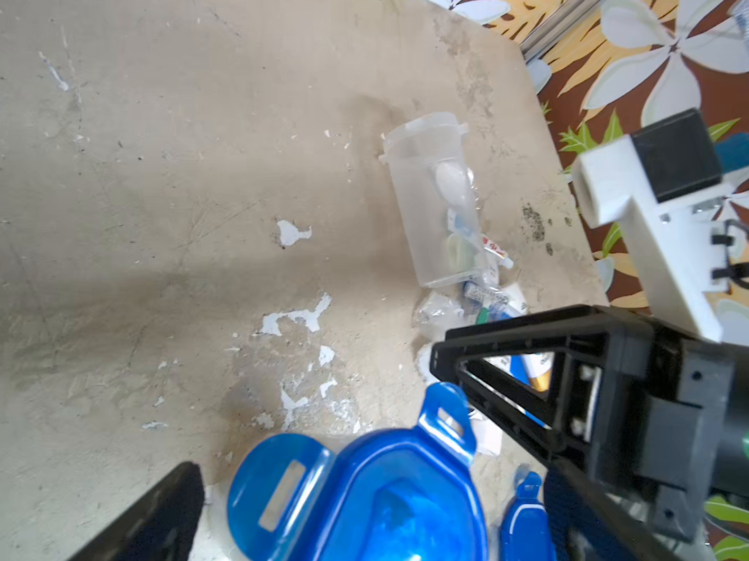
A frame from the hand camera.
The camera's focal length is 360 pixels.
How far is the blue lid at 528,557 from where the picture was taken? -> 34.7 centimetres
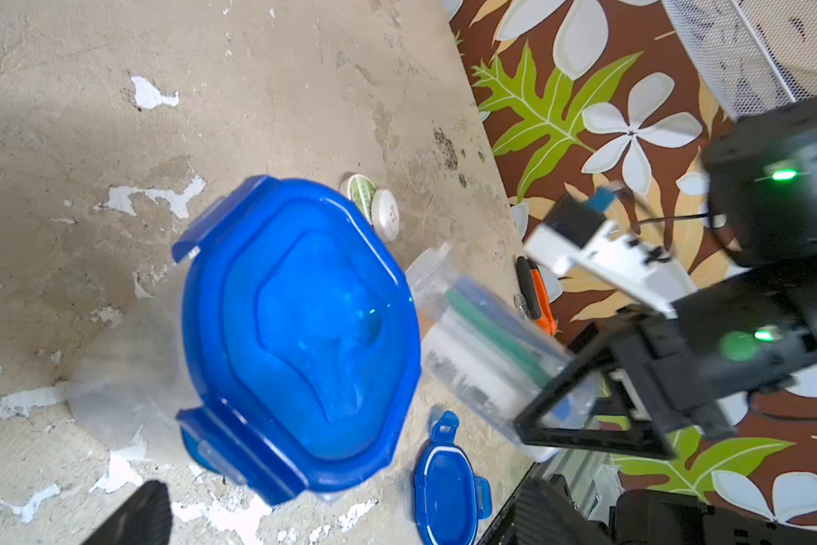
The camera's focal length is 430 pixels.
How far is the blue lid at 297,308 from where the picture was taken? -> 11.8 centimetres
